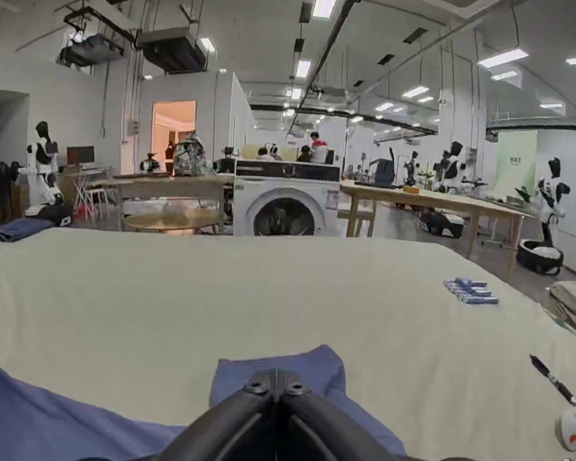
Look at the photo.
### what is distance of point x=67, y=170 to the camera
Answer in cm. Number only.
387.7

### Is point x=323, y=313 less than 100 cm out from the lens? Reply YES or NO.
YES

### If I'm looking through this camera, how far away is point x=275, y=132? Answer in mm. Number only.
8413

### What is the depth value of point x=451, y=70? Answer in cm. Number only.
518.8

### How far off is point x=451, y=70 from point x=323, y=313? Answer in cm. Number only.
758.3

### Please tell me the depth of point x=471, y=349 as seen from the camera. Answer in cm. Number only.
37.1

